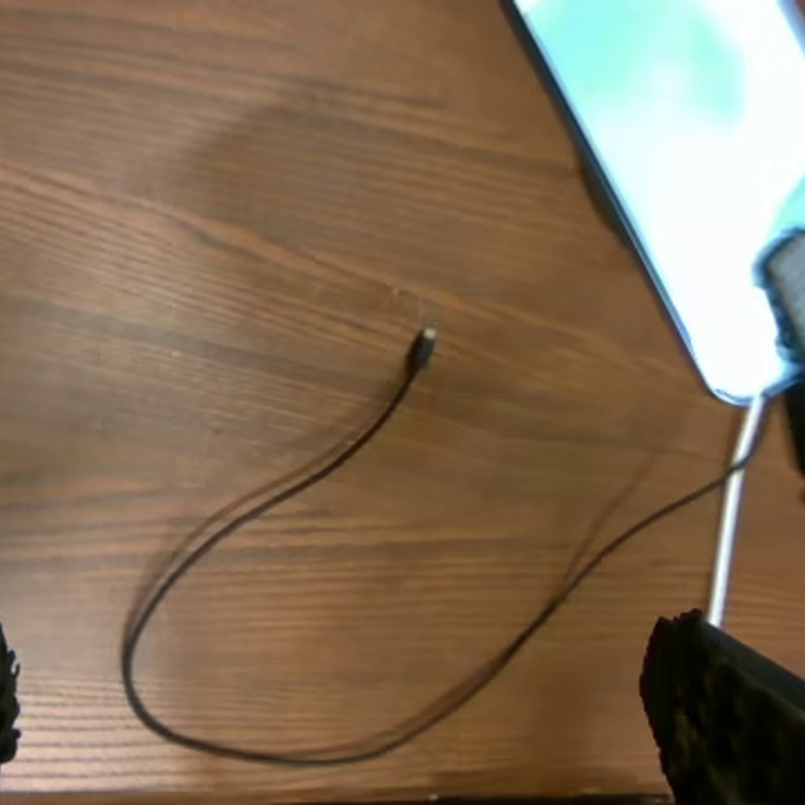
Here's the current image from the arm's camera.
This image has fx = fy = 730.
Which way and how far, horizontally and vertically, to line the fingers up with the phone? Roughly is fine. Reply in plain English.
About 124 millimeters right and 44 millimeters up.
